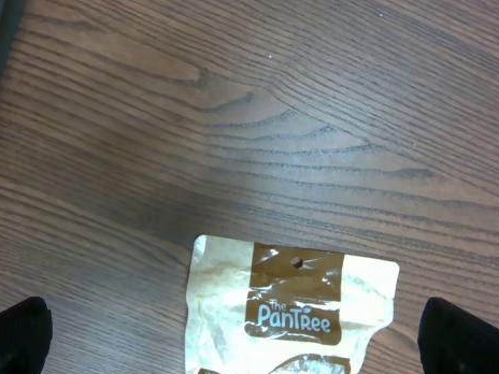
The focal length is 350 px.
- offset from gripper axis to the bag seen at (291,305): right 4.9 cm, then down 12.3 cm
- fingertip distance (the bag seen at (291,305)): 18.8 cm
